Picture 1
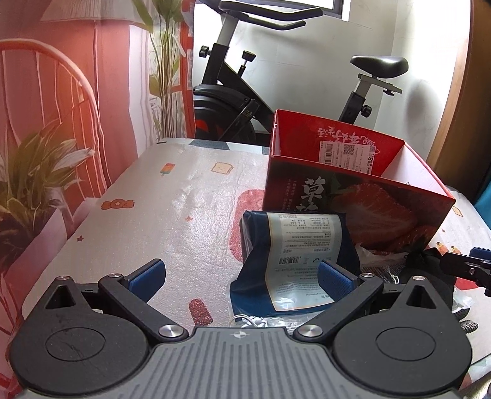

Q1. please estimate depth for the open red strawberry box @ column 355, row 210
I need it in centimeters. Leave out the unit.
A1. 30.7

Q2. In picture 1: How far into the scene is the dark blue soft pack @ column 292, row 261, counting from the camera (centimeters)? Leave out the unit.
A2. 25.1

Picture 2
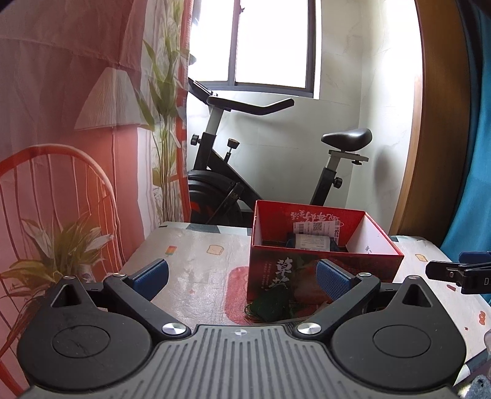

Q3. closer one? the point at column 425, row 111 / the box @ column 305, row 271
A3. box @ column 305, row 271

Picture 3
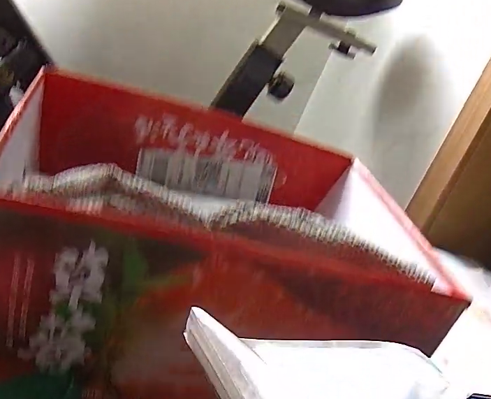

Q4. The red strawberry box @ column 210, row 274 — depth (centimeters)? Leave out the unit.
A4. 26.9

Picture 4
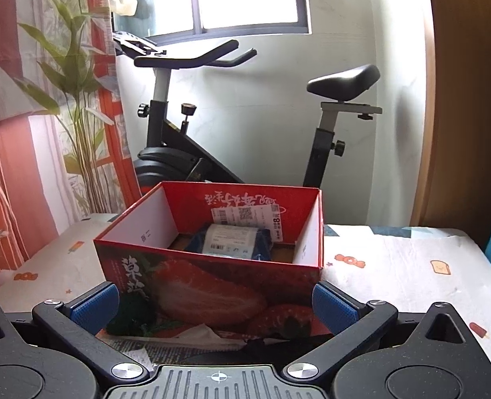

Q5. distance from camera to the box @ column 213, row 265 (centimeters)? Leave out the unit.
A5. 34.4

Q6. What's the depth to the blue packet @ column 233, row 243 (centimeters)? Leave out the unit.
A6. 52.2

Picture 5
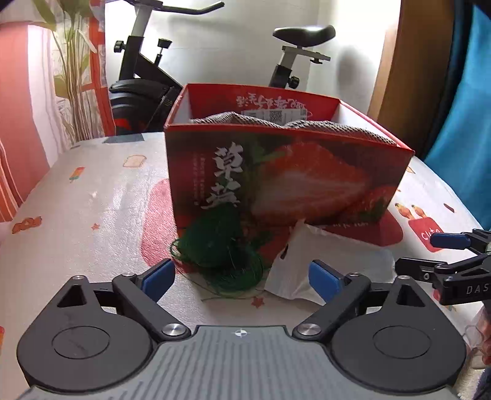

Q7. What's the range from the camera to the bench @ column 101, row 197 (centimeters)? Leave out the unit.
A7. 30.3

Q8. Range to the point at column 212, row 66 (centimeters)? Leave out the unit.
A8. 97.4

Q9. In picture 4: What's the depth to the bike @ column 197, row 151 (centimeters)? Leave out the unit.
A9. 106.2

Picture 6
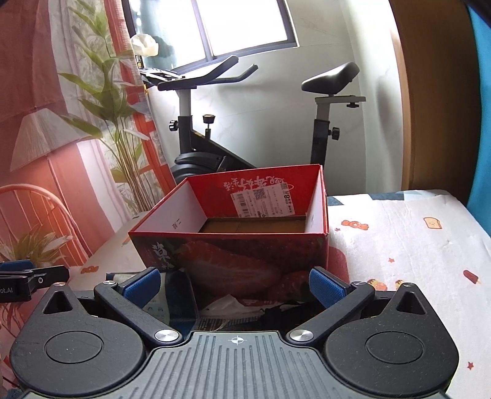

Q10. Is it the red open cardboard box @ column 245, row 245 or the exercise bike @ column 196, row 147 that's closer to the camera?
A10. red open cardboard box

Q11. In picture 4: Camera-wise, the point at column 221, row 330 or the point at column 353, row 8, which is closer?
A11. point at column 221, row 330

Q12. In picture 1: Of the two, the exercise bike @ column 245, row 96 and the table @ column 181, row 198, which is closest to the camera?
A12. table

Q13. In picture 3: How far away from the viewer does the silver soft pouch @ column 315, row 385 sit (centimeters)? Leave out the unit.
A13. 16.2

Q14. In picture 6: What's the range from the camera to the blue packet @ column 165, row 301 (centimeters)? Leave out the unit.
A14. 29.9

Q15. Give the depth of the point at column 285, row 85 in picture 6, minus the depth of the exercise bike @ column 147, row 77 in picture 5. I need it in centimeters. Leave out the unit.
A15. 29.5

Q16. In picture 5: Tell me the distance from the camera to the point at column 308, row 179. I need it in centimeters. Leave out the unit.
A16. 24.7

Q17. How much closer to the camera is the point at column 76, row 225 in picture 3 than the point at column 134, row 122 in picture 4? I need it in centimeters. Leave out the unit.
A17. 106.6

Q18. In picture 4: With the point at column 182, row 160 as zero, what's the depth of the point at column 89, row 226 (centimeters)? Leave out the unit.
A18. -36.4

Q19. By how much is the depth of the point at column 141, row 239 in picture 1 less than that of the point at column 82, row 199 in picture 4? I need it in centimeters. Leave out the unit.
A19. 42.0

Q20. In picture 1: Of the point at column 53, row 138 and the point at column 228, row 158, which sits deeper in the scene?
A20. point at column 228, row 158

